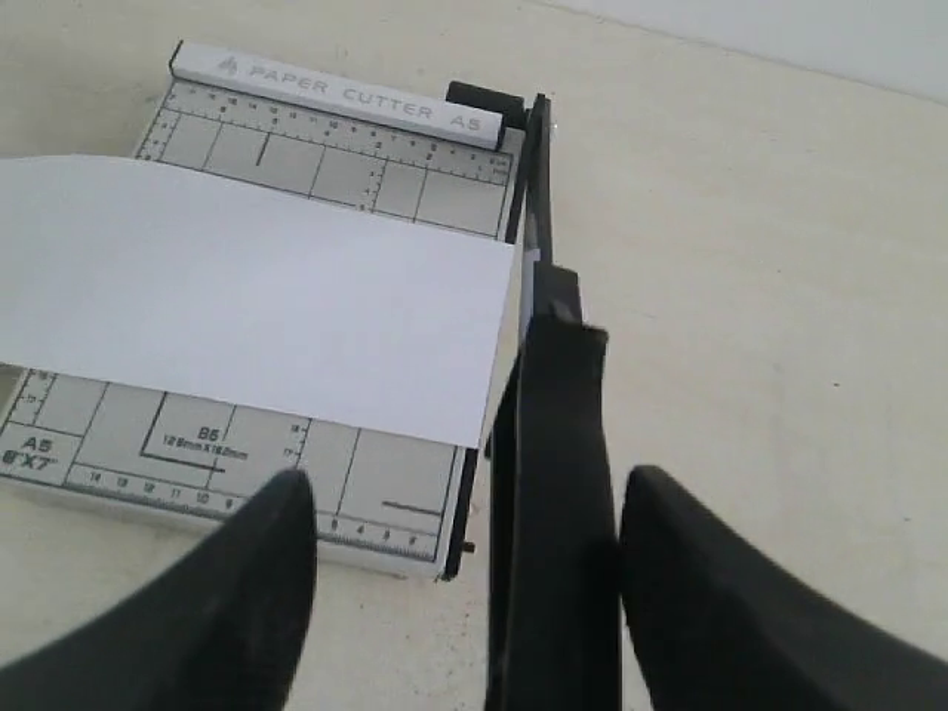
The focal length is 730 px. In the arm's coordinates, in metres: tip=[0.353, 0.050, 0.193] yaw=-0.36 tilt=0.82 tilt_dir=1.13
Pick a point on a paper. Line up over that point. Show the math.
Paper: at (163, 277)
Where the gripper would land: (414, 618)
Offset right in the image ~ -0.116 m
Offset up in the image ~ 0.132 m
Image right, in the arm's axes = (cos(yaw), sin(yaw)) = (cos(-0.36), sin(-0.36)) = (0.936, -0.352)
Image up, in the arm's axes = (-sin(yaw), cos(yaw)) = (0.352, 0.936)
Move = offset right * image right + offset up * image up = -0.116 * (0.936, -0.352) + 0.132 * (0.352, 0.936) = (-0.062, 0.164) m
Target = tip + move = (0.353, 0.050) + (-0.062, 0.164) = (0.291, 0.214) m
Distance to move = sqrt((-0.062)**2 + 0.164**2) = 0.175 m
Already lined up (within 0.02 m)? 0.175 >= 0.02, so no
